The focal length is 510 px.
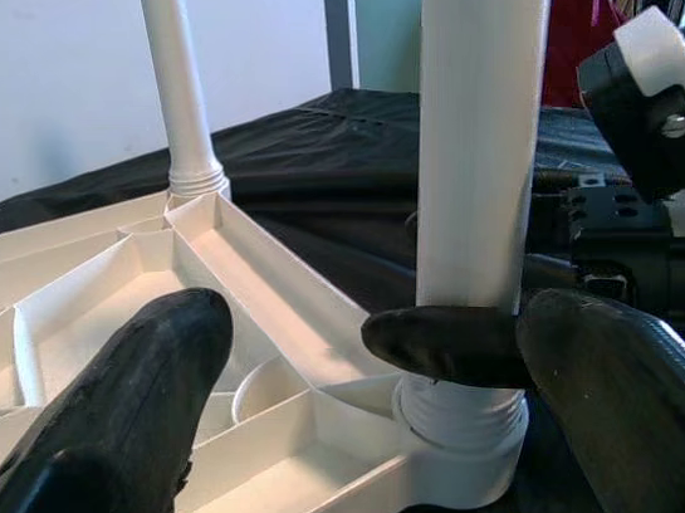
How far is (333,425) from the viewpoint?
0.21 metres

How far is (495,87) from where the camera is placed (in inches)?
5.44

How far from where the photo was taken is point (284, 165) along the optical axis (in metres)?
0.56

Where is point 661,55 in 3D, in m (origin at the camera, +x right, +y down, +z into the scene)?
(0.084, -0.053, 0.134)

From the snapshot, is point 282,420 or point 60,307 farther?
point 60,307

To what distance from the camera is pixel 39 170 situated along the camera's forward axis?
0.52 meters

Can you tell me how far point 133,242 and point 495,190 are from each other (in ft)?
0.87

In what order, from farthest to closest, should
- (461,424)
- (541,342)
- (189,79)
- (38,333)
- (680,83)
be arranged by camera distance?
(189,79)
(38,333)
(461,424)
(680,83)
(541,342)

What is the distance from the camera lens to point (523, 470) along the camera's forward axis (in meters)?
0.20

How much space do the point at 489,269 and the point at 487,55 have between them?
0.219 ft

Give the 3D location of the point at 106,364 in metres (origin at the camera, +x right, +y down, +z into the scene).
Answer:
(-0.032, 0.015, 0.069)

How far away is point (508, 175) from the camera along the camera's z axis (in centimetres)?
15.2

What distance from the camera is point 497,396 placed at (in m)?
0.18

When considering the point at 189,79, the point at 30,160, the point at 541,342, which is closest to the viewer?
the point at 541,342

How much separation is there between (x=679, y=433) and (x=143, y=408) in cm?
6.7

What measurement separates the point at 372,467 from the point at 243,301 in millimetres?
141

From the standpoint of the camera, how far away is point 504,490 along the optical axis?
0.19m

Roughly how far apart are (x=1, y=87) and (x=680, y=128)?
1.830ft

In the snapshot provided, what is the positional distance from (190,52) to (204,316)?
32.8 centimetres

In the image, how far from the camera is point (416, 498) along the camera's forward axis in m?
0.19

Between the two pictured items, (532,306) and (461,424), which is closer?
(532,306)

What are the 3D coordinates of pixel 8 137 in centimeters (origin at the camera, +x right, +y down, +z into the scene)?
(-32.8, -11.6, 49.4)

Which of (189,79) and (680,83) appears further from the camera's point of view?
(189,79)
